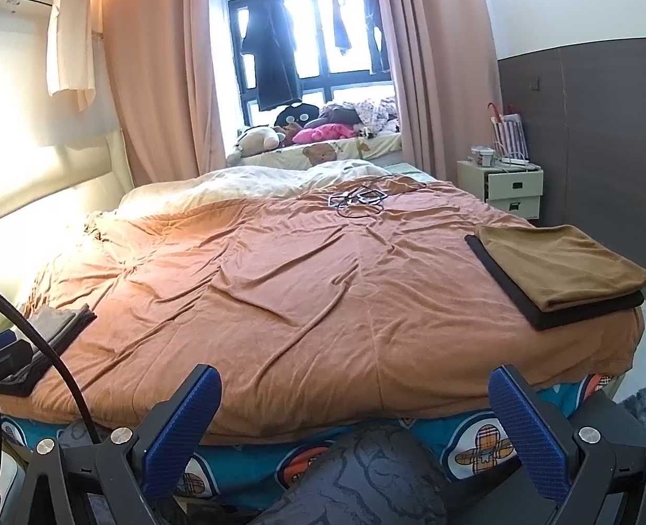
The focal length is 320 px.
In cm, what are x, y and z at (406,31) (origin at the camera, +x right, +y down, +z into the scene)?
(37.5, -114.7, 131.9)

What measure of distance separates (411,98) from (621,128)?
1.070 metres

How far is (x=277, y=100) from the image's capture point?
186.8 centimetres

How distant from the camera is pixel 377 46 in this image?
171.2 centimetres

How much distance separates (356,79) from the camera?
186.1 centimetres

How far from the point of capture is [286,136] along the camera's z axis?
5.640ft

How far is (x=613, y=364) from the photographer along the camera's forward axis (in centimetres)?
40.2

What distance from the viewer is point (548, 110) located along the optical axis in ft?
4.620

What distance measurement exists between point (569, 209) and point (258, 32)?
2.097m

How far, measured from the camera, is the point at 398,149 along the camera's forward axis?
5.182 ft

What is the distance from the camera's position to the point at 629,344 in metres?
0.384

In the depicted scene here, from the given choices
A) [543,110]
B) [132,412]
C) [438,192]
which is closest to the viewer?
[132,412]

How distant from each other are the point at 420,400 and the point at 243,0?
2.305 metres

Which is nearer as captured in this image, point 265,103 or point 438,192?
point 438,192

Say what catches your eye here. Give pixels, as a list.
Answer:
- folded tan garment (561, 264)
- bedside cabinet (507, 187)

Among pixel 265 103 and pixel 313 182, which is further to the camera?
pixel 265 103

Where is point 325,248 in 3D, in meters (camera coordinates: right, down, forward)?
(0.006, -0.031, 0.735)

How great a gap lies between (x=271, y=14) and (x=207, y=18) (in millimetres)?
498
